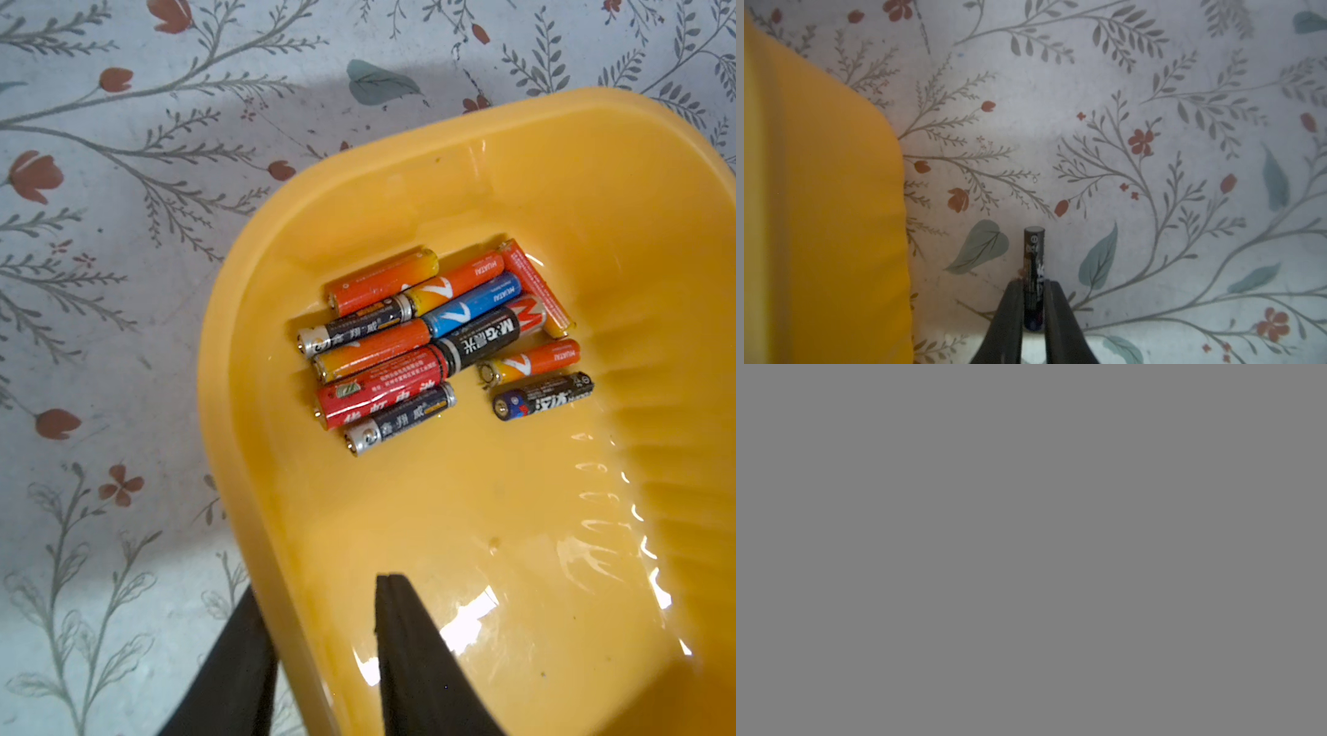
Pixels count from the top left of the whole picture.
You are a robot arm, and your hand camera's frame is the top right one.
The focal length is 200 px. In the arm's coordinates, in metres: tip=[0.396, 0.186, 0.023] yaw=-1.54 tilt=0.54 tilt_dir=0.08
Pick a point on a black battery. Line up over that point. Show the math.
Black battery: pixel (1034, 258)
Where the gripper would land: (1034, 294)
Error right in the image: about 0.001 m
Error up in the image: about 0.018 m
Image right, in the arm's axes = (cos(yaw), sin(yaw)) = (cos(-1.54), sin(-1.54)) = (0.031, -1.000)
Image up, in the arm's axes = (-sin(yaw), cos(yaw)) = (1.000, 0.031)
Move = error right * image right + error up * image up = 0.001 * (0.031, -1.000) + 0.018 * (1.000, 0.031) = (0.018, 0.000) m
Goal = tip + move = (0.396, 0.186) + (0.018, 0.000) = (0.414, 0.186) m
Distance to move = sqrt(0.018^2 + 0.000^2) = 0.018 m
Lined up before moving (within 0.02 m)? 0.018 < 0.02, so yes
